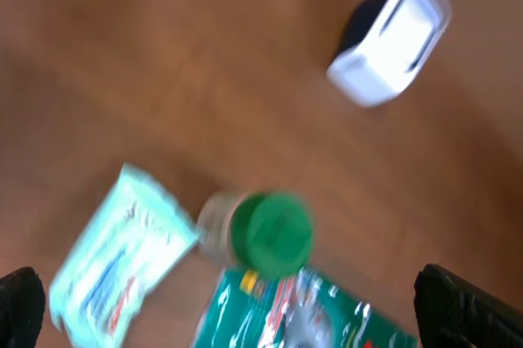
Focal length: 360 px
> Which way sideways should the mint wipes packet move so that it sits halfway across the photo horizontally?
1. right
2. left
1
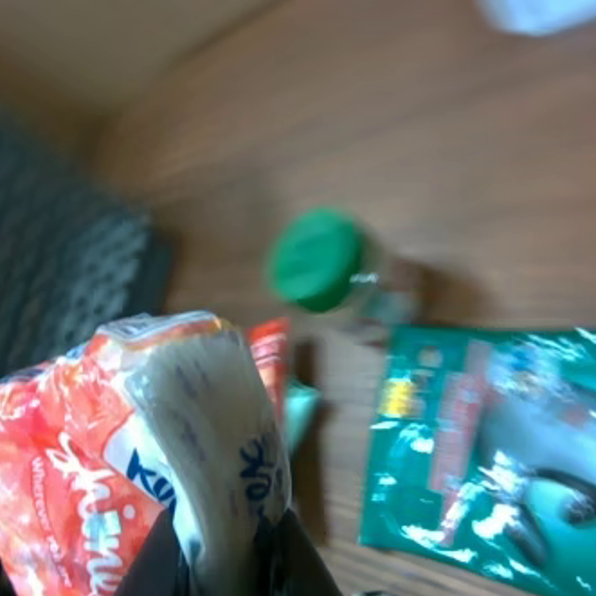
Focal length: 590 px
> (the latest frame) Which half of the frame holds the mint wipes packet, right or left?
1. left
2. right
2
